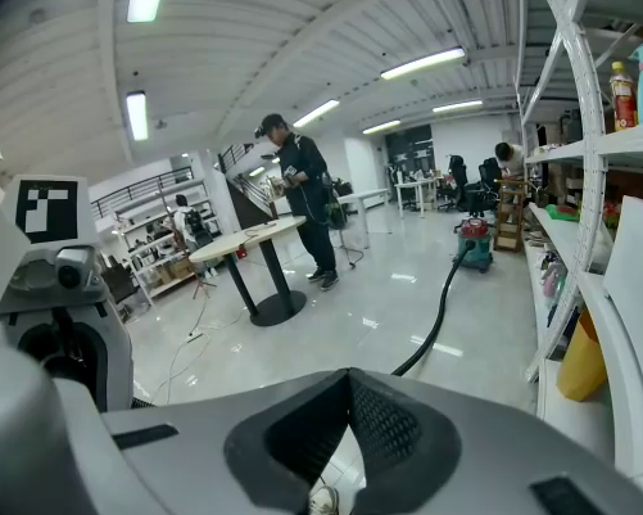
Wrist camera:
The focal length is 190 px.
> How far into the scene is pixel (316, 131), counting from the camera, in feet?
~18.8ft
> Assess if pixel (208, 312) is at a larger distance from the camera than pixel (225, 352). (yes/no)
yes
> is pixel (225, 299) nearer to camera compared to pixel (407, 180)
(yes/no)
yes
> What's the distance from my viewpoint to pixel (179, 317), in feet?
~7.5ft
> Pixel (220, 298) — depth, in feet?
~8.2ft
